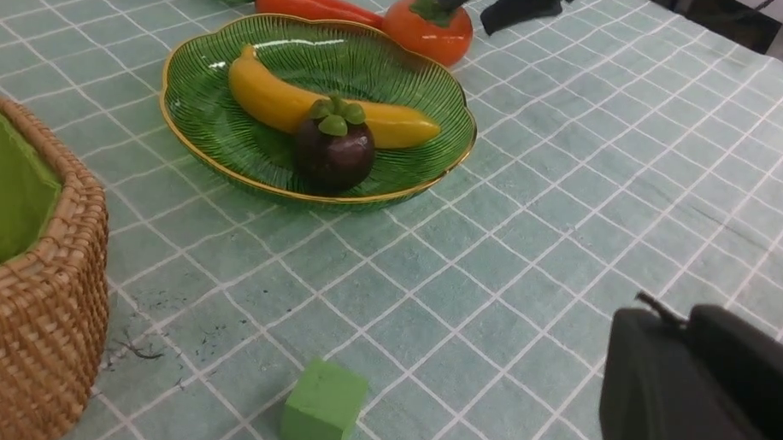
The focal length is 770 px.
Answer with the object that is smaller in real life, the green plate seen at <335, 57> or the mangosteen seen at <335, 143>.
mangosteen
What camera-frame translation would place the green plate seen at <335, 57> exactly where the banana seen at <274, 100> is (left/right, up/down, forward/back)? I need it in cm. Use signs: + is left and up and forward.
+4.1, -4.7, -10.3
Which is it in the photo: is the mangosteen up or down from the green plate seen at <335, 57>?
down
